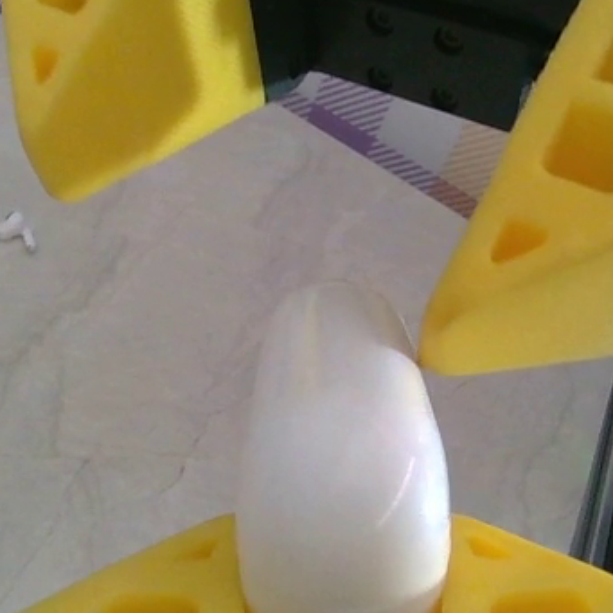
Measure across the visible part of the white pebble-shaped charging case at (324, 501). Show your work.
Actual size ≈ 2.0 cm
Endpoints: (238, 501), (450, 501)
Size in pixels = 450 - 238 = 212 px
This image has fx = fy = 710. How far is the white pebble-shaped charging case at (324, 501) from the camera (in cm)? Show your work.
Depth = focal length * actual size / size in pixels = 710 * 2.0 / 212 = 6.7 cm
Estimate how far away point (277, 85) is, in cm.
15.5
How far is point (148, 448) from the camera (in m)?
0.419
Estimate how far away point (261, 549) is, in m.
0.063
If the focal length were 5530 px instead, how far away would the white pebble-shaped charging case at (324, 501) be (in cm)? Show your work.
Depth = focal length * actual size / size in pixels = 5530 * 2.0 / 212 = 52.2 cm
